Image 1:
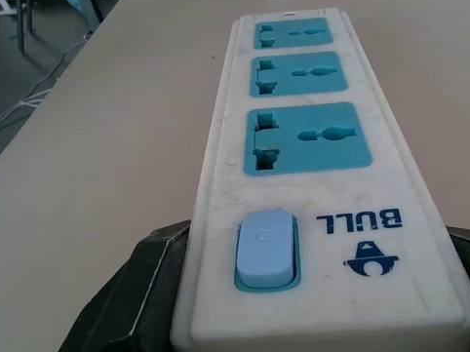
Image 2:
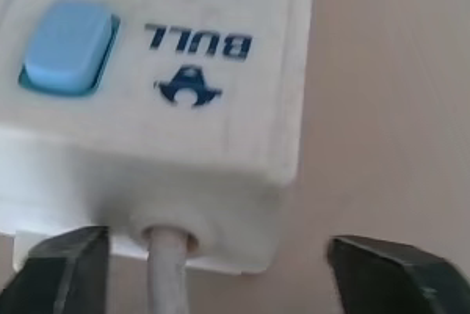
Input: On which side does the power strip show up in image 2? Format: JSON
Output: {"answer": "left"}
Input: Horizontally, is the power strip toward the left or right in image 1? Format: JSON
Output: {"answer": "right"}
